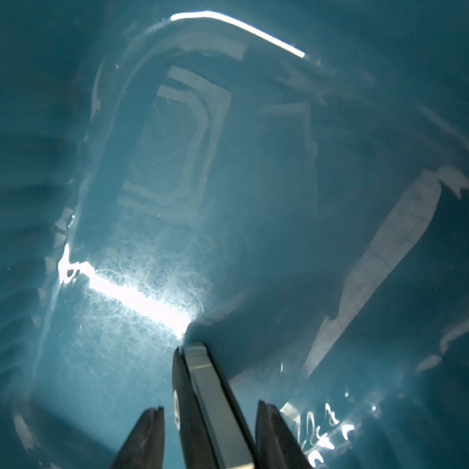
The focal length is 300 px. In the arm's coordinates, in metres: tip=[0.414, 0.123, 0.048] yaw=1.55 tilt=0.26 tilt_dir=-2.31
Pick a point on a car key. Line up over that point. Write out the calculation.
Car key: pixel (212, 412)
Where the gripper would land: (208, 424)
Error right in the image: about 0.003 m
Error up in the image: about 0.009 m
Image right, in the arm's axes = (cos(yaw), sin(yaw)) = (cos(1.55), sin(1.55)) = (0.021, 1.000)
Image up, in the arm's axes = (-sin(yaw), cos(yaw)) = (-1.000, 0.021)
Move = error right * image right + error up * image up = 0.003 * (0.021, 1.000) + 0.009 * (-1.000, 0.021) = (-0.009, 0.003) m
Target = tip + move = (0.414, 0.123) + (-0.009, 0.003) = (0.405, 0.126) m
Distance to move = sqrt((-0.009)^2 + 0.003^2) = 0.009 m
Lined up before the move (within 0.02 m)? 0.009 < 0.02, so yes
